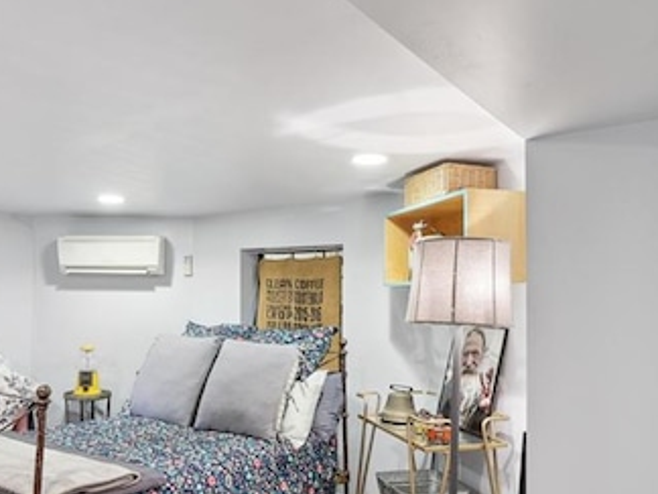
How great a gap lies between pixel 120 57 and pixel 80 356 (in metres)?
3.62

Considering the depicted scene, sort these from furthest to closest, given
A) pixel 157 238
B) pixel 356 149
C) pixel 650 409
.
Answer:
1. pixel 157 238
2. pixel 356 149
3. pixel 650 409

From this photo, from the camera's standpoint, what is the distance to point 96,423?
3.35m

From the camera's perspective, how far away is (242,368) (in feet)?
11.2

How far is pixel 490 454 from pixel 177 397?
1833 millimetres

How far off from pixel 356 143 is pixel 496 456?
1.61 meters

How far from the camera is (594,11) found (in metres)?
1.14

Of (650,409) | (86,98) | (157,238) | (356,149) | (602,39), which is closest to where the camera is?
(602,39)

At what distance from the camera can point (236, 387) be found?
3345 millimetres

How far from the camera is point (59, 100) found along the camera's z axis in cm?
208

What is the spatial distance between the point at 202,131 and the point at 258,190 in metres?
1.27

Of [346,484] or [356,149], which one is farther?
[346,484]

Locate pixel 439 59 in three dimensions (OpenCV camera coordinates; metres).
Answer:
(0.23, -0.40, 1.36)

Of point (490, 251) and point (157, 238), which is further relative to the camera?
point (157, 238)

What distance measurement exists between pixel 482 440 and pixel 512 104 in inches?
70.6

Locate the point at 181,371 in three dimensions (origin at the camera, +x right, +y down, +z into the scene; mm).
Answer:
(-939, 787, 3598)

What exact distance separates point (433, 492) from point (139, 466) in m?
1.48

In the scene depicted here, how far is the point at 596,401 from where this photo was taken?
5.77ft

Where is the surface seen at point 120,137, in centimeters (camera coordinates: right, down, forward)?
(-91, -47, 255)

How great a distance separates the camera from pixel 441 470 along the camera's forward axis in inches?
126

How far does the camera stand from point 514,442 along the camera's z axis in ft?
9.23

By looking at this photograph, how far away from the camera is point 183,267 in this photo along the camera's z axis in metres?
4.77
